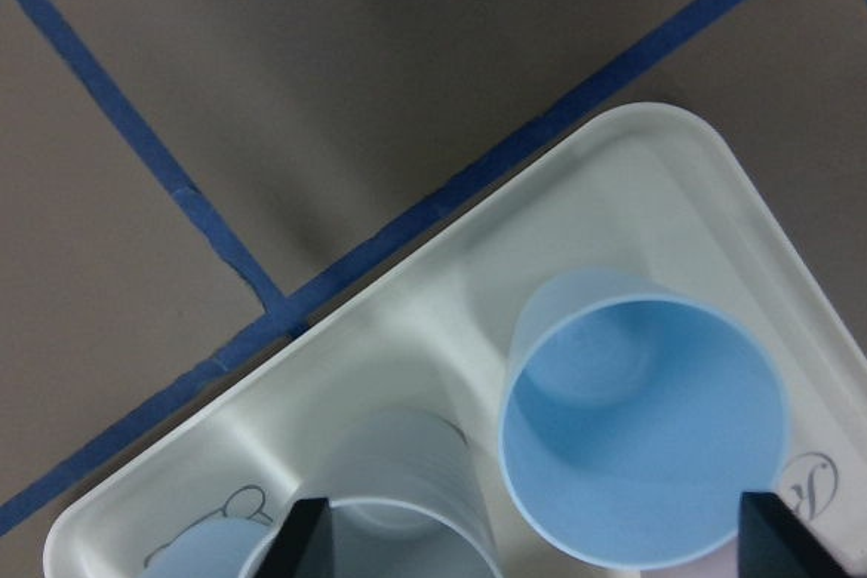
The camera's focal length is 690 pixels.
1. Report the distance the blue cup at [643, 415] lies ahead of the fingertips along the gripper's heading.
about 8.2 centimetres
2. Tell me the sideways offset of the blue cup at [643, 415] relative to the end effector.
right: 4.5 centimetres
